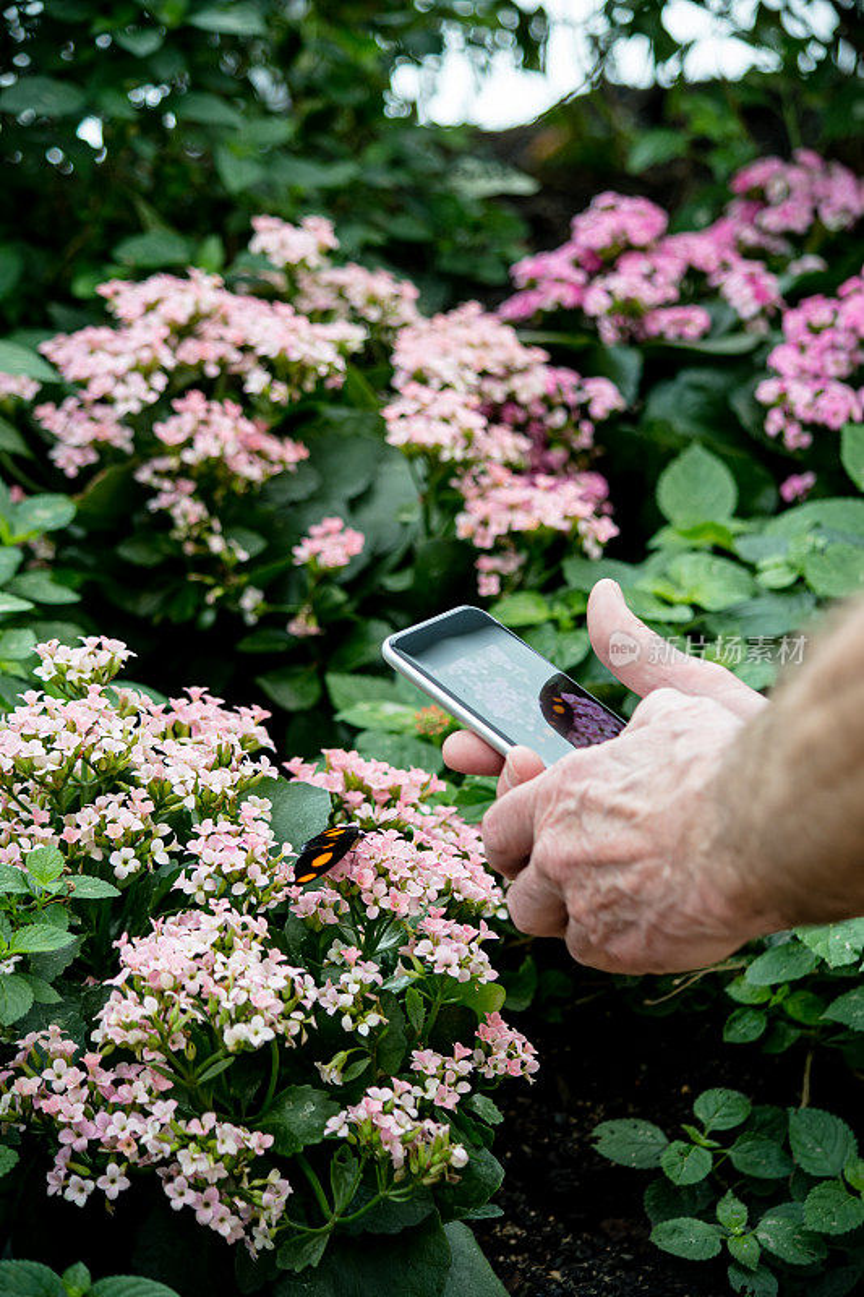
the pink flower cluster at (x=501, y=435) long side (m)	0.176
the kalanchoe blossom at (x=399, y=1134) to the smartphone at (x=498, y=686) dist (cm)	21.5
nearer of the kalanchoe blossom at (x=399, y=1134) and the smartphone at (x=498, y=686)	kalanchoe blossom
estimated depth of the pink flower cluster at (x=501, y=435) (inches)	43.0
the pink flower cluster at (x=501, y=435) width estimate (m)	0.123
